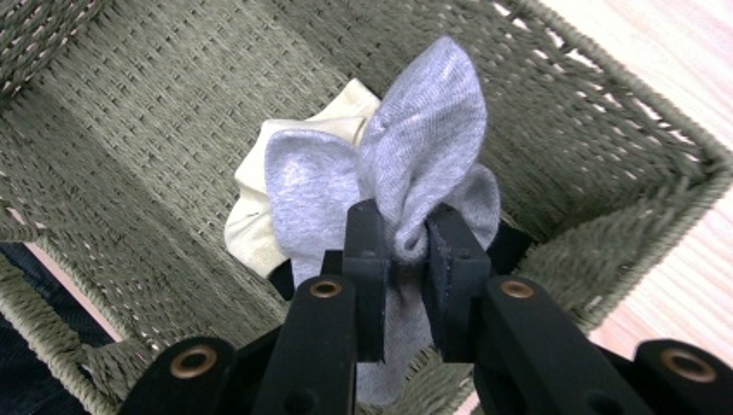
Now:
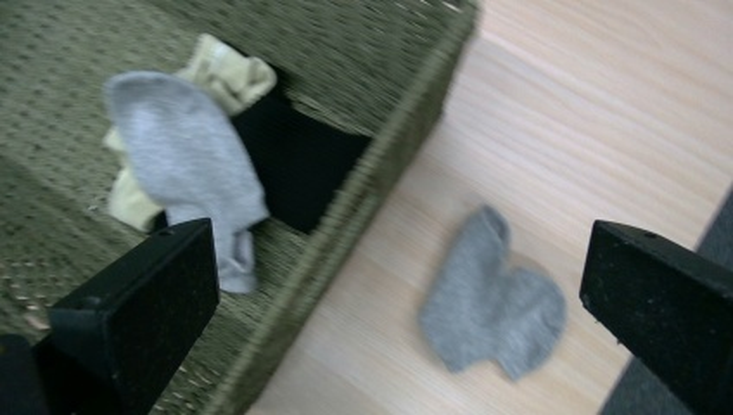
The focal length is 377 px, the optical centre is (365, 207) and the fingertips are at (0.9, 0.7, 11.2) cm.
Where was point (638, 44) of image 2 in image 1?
out of view
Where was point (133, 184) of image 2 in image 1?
[263, 227]
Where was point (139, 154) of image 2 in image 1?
[283, 206]
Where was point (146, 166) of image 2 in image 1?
[288, 220]
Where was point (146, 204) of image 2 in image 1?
[272, 252]
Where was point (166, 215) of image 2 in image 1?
[292, 266]
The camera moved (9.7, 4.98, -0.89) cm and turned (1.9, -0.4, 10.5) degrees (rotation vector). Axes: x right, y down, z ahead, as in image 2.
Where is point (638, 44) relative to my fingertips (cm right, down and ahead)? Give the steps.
Same point in image 1: out of view, so can't triangulate
Estimated depth ≈ 26.5 cm
Right of the camera ≈ 19.4 cm
Down from the camera ≈ -11.6 cm
From the fingertips = (right, down, depth) - fingertips = (19.4, -11.6, 26.5) - (0.9, 0.7, 11.2) = (18.5, -12.3, 15.3) cm
Between the fingers? no
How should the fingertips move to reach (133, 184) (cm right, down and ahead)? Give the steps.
Same point in image 1: (263, 227)
Lens distortion: small
With the camera's turn undone = (263, 227) rotated by (-1.9, 0.4, -10.5) degrees = (272, 258)
Disparity in x = 272 - 133 = 139 px
Pixels from centre = 272 - 365 = -93 px
Depth = (focal length * move right - pixels from centre * move ahead) / disparity = (377 * 9.7 - (-93) * (-0.89)) / 139 = (3656.9 - 82.77) / 139 = 3574.13 / 139 = 25.7 cm
Right of the camera = (x - centre x) * depth / focal length = (133 - 365) * 25.7 / 377 = -15.8 cm
Down from the camera = (y - centre y) * depth / focal length = (184 - 207) * 25.7 / 377 = -1.6 cm
From the fingertips = (right, down, depth) - fingertips = (-15.8, -1.6, 25.7) - (0.9, 0.7, 11.2) = (-16.7, -2.3, 14.5) cm
Between the fingers? no
